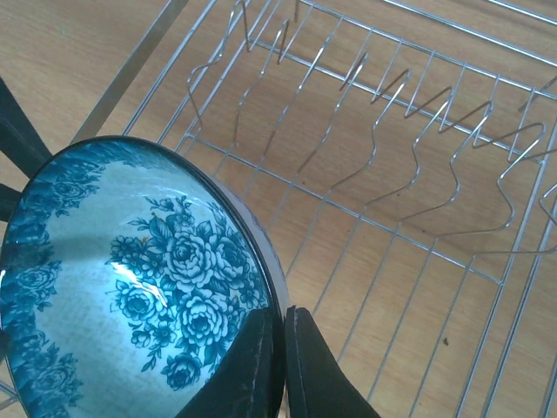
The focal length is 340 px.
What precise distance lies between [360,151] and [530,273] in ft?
0.565

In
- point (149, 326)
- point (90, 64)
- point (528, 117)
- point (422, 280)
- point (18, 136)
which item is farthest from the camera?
point (90, 64)

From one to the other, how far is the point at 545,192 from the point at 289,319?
31.6 centimetres

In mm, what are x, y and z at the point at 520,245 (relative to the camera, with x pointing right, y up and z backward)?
(206, -33, -286)

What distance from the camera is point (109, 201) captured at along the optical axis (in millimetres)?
138

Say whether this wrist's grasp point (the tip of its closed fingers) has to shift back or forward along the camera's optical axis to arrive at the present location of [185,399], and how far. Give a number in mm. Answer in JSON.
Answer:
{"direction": "forward", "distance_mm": 41}

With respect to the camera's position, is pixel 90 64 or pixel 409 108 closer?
pixel 409 108

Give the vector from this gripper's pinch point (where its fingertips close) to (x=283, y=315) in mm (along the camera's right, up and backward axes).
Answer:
(1, 6, 8)

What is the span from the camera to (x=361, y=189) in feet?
0.993

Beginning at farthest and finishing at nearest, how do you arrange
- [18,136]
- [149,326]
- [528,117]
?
1. [528,117]
2. [149,326]
3. [18,136]

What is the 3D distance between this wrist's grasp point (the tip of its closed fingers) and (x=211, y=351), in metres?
0.058

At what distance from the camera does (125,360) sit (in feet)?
0.475

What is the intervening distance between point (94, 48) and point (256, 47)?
168 millimetres

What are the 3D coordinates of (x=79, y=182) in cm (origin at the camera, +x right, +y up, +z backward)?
(-7.5, 0.9, -13.0)

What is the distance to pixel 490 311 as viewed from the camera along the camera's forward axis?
274 millimetres

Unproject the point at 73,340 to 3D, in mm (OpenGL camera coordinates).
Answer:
(-85, -56, -142)

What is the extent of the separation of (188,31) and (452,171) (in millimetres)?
293

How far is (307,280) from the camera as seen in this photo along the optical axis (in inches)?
11.22

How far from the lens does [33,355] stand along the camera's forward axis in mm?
134

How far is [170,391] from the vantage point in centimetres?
13.9

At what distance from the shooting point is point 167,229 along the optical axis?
142 mm

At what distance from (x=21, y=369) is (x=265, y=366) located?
11.9 centimetres

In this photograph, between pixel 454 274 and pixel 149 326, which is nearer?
pixel 149 326

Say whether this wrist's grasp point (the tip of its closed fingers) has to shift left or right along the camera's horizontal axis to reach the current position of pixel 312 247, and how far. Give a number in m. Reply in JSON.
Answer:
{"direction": "right", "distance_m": 0.031}

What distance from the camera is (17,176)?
12.46 inches

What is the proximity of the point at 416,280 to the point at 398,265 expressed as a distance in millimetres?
19
